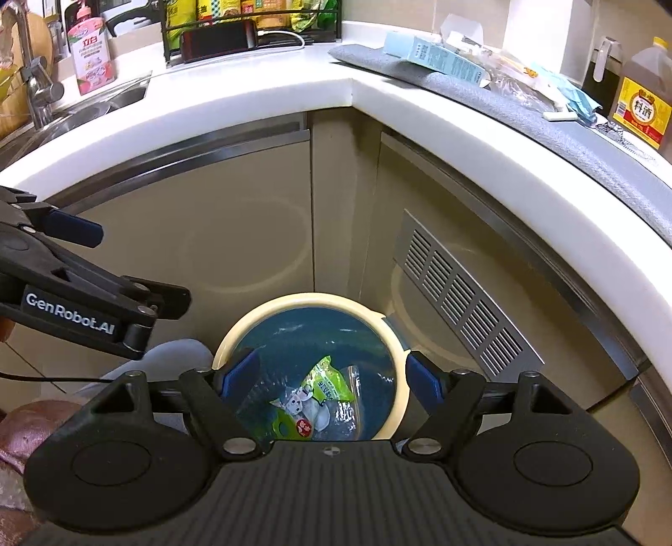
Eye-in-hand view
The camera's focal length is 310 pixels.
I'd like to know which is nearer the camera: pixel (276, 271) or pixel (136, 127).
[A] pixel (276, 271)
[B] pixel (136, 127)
[B]

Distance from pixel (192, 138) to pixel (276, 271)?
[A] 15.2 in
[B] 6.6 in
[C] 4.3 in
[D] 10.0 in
[D]

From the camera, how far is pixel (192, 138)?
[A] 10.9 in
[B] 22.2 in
[A]

